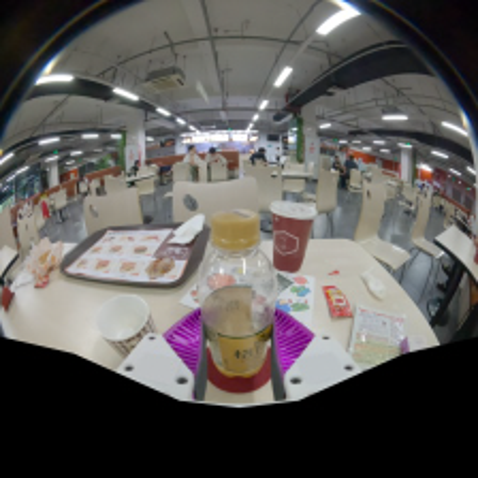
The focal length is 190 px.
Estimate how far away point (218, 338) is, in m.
0.11
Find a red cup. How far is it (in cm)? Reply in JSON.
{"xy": [293, 231], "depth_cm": 31.6}
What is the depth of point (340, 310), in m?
0.26
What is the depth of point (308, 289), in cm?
31.4
